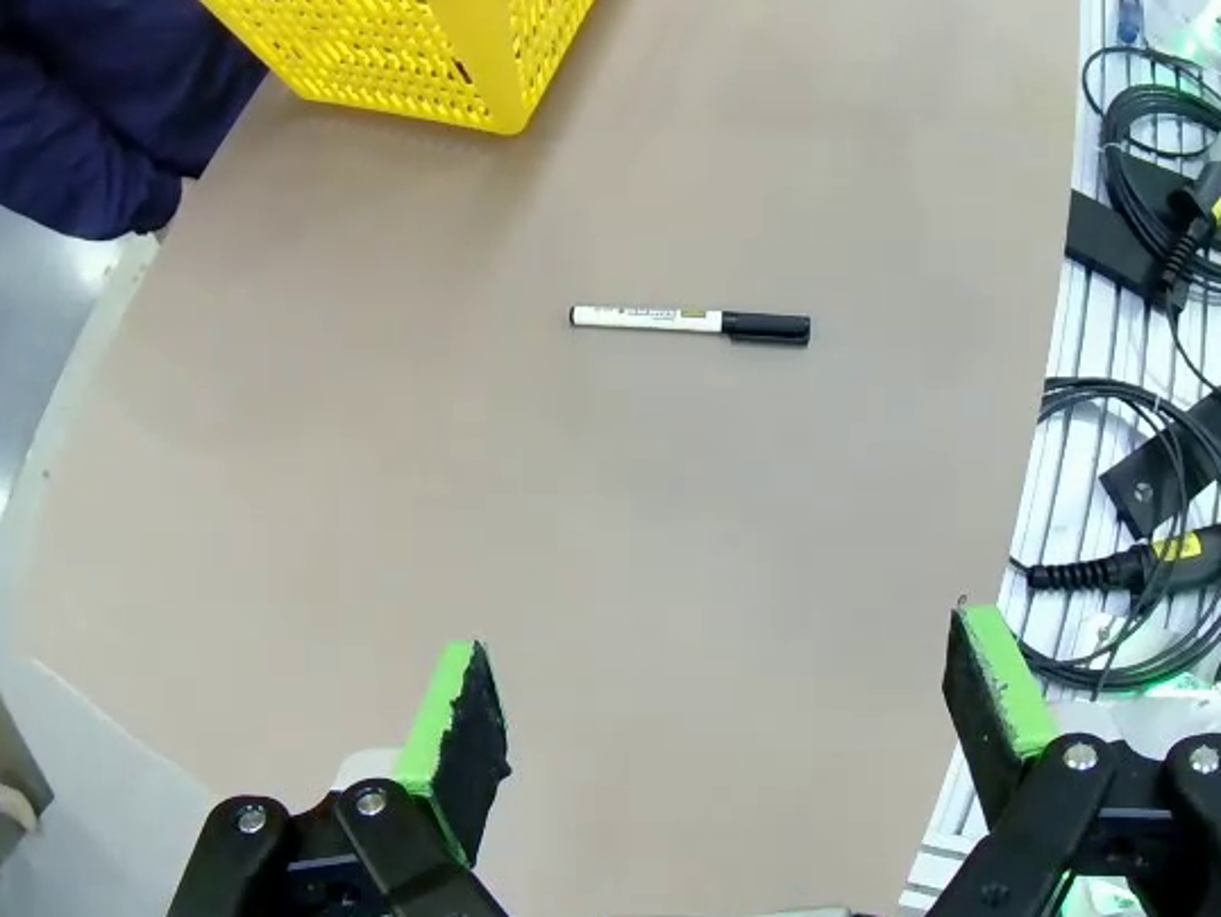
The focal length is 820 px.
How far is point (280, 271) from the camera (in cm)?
50.2
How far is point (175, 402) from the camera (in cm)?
47.5
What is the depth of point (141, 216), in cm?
69.4
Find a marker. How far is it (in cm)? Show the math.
Pixel: (745, 327)
Edges: (570, 313), (808, 331)
Apparent size = √((808 - 570)² + (331 - 313)²) = 239 px
True size ≈ 13.6 cm
Depth = focal length × true size / apparent size = 820 × 13.6 / 239 = 46.7 cm
